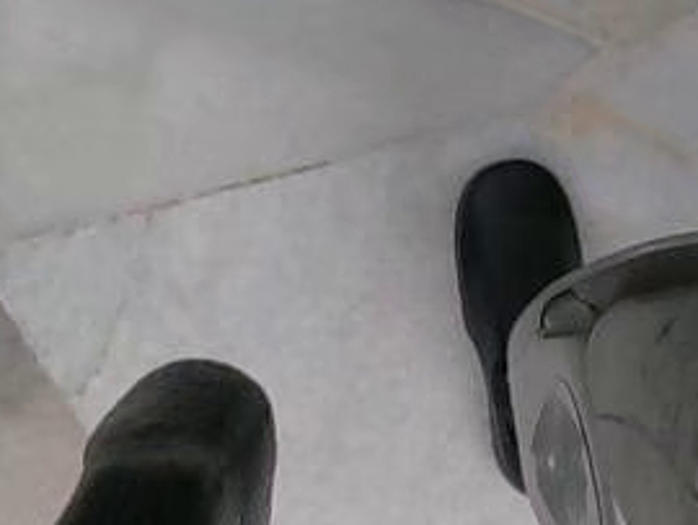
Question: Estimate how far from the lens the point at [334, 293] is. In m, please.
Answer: 0.612 m

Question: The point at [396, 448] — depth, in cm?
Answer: 61.7 cm

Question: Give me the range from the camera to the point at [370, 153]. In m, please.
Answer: 0.602 m

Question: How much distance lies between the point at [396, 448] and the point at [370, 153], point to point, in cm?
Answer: 17.1 cm

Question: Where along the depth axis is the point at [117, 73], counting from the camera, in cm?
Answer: 60.6 cm

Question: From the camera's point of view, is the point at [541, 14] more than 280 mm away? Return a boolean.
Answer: True

